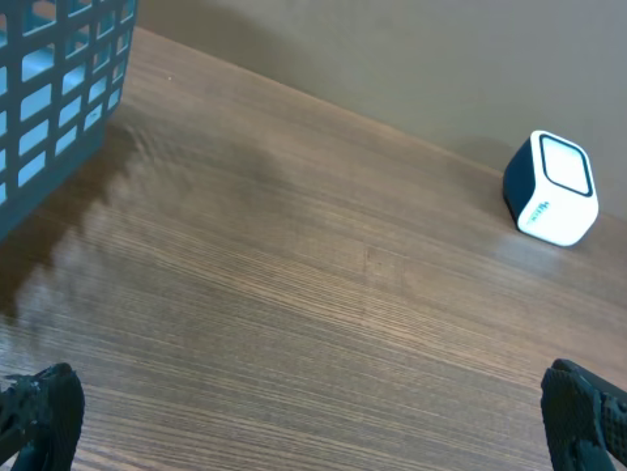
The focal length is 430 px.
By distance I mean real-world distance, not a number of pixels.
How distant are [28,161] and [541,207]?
1.630 ft

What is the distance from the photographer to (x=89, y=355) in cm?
23.7

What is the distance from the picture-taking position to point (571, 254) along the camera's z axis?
0.518 m

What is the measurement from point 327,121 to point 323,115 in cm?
1.1

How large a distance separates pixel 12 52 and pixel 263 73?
44.3cm

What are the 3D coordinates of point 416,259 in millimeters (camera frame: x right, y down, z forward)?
(98, 23, 404)

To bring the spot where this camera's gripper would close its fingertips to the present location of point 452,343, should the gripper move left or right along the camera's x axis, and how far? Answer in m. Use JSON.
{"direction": "right", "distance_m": 0.111}

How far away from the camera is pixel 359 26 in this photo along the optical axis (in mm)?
544

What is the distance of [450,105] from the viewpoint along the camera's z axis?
1.939 feet

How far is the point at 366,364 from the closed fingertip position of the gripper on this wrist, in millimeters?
210

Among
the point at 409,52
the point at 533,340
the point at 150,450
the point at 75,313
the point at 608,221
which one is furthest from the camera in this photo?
the point at 608,221

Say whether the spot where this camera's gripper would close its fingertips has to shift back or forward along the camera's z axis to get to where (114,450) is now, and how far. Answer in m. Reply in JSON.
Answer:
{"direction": "forward", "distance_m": 0.112}

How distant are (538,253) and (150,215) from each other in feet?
1.396

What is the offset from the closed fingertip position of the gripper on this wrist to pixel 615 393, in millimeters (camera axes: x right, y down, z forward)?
(52, -6, -22)

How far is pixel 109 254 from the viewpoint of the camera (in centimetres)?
29.1

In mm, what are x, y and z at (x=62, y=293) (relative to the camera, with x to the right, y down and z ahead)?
(-152, 35, 258)

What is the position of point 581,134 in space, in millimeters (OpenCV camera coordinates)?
(382, -144, 591)

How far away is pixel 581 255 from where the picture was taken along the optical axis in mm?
524

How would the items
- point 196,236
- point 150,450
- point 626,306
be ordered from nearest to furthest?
1. point 150,450
2. point 196,236
3. point 626,306

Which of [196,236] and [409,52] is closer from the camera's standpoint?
[196,236]

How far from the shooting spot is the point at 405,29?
539 mm

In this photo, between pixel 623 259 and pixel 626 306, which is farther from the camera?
pixel 623 259

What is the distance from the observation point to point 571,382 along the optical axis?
80 millimetres

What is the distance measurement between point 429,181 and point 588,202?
186 millimetres

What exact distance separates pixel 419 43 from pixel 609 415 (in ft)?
1.837

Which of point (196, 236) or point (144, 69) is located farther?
point (144, 69)

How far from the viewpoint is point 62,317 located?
0.247 metres
